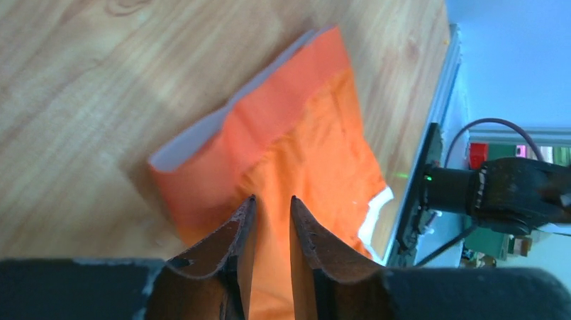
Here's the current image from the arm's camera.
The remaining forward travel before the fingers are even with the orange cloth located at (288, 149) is 39 mm.
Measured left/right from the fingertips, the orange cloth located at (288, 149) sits 9 mm to the right.
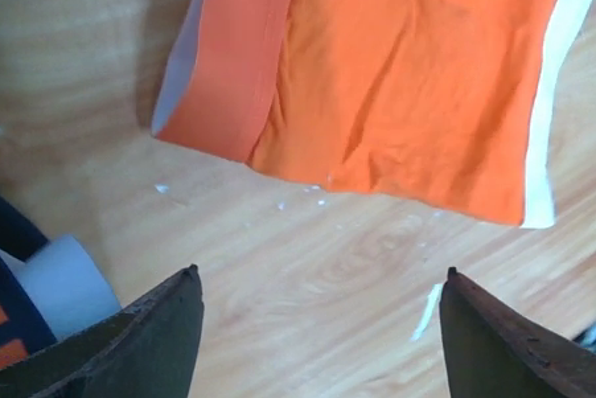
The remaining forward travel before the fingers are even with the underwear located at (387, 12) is 100 mm.
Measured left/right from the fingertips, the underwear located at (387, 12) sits 23 mm to the right.
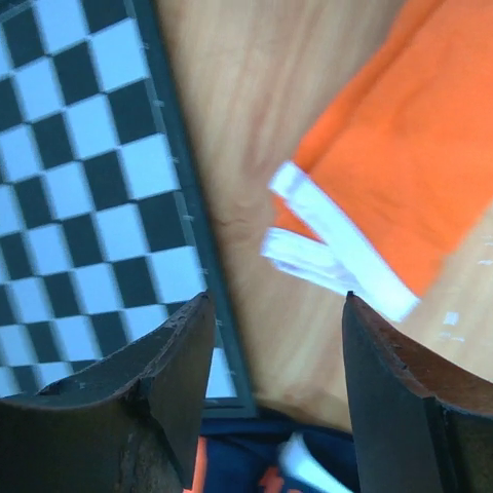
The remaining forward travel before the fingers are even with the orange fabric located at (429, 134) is 102 mm.
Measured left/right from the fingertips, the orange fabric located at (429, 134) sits 74 mm to the right.
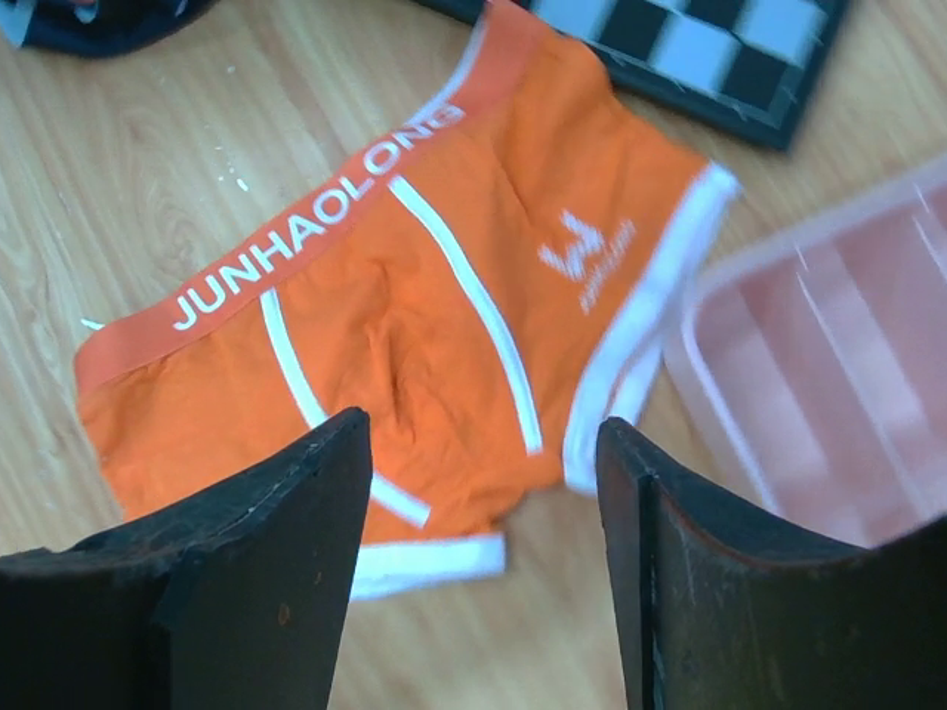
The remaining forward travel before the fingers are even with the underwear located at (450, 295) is 155 mm.
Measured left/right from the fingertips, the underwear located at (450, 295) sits 24 mm to the left.
